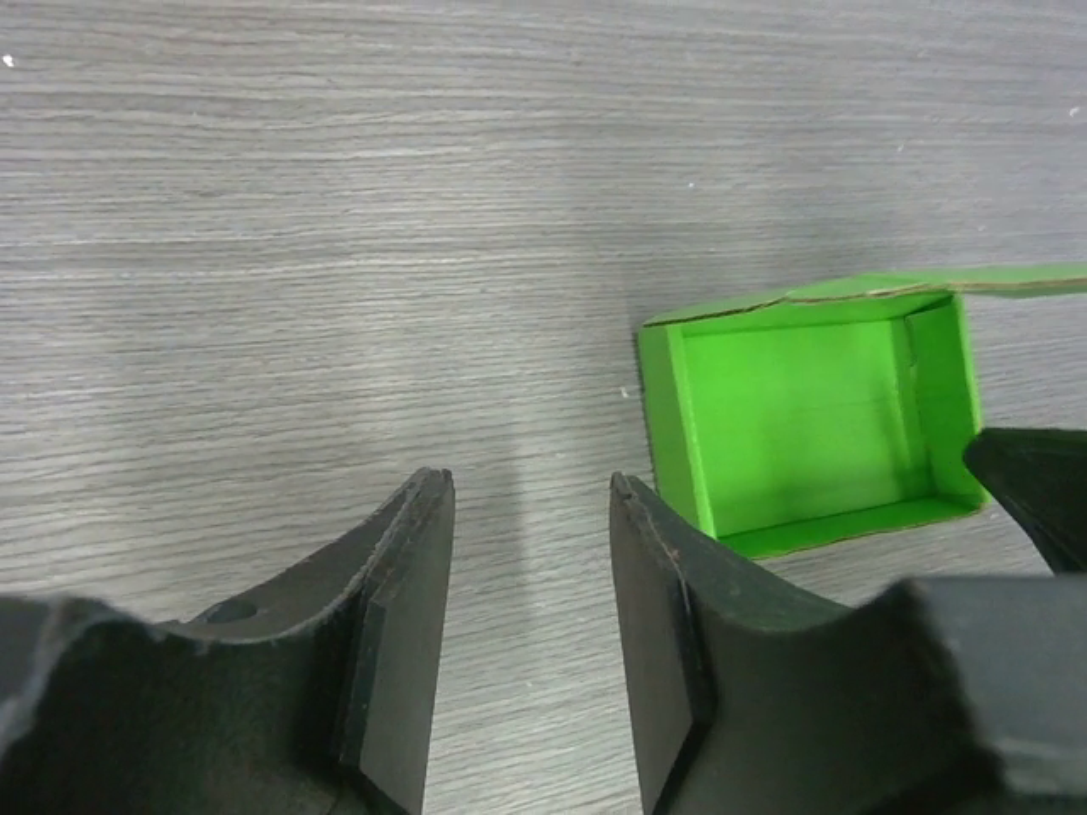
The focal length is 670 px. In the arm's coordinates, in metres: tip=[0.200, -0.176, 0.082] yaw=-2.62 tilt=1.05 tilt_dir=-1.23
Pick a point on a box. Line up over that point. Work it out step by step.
Box: pixel (812, 415)
Going straight down, the gripper lands at: (468, 497)
Offset right in the image ≈ 0.132 m
Offset up in the image ≈ 0.031 m
Image right, in the arm's axes = (cos(yaw), sin(yaw)) = (cos(-2.62), sin(-2.62)) = (-0.867, -0.498)
Image up, in the arm's axes = (-sin(yaw), cos(yaw)) = (0.498, -0.867)
Move = offset right × image right + offset up × image up = 0.132 × (-0.867, -0.498) + 0.031 × (0.498, -0.867) = (-0.099, -0.093) m
Goal = tip + move = (0.200, -0.176) + (-0.099, -0.093) = (0.101, -0.269) m
Distance to move = √((-0.099)² + (-0.093)²) = 0.136 m
Lined up before the move (within 0.02 m)? 0.136 ≥ 0.02, so no
